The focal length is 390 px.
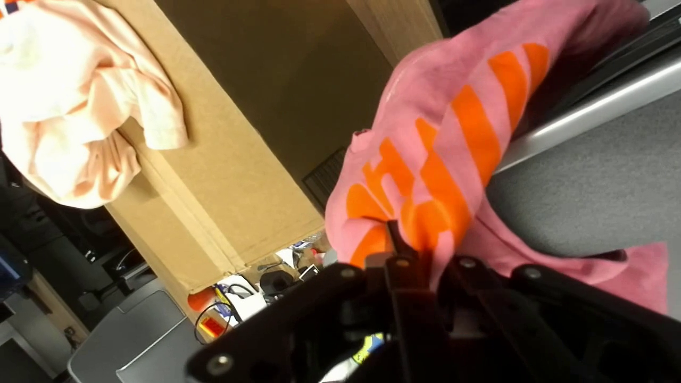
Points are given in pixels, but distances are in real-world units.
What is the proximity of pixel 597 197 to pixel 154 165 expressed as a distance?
43.4cm

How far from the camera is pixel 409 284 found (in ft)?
0.376

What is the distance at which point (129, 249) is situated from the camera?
246.7cm

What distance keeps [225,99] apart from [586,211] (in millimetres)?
278

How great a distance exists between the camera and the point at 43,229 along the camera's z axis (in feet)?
8.344

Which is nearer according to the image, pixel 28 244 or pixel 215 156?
pixel 215 156

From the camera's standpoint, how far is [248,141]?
1.131 ft

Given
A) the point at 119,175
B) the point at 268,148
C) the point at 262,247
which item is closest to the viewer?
the point at 268,148

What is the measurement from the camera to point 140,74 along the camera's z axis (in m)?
0.349

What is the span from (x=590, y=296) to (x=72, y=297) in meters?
2.930

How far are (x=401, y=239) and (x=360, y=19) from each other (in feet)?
1.434

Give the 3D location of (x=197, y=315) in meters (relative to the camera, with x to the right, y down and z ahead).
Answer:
(-0.476, 0.400, 1.283)

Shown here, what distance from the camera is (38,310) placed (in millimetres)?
2671

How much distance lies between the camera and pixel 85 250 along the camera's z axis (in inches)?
94.90

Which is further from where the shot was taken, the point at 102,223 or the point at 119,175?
the point at 102,223

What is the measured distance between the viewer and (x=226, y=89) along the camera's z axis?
0.329m

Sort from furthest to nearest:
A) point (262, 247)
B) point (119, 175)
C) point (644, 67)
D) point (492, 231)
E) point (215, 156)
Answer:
point (119, 175) > point (262, 247) > point (215, 156) > point (492, 231) > point (644, 67)

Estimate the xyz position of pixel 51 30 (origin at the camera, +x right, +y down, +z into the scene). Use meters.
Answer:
(-0.249, -0.140, 0.335)

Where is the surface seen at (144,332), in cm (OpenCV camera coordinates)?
(-87.1, 61.3, 172.3)

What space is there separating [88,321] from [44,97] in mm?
2537

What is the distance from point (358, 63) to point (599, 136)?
374 millimetres

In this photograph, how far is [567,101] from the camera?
0.469ft

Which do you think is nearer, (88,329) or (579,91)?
(579,91)
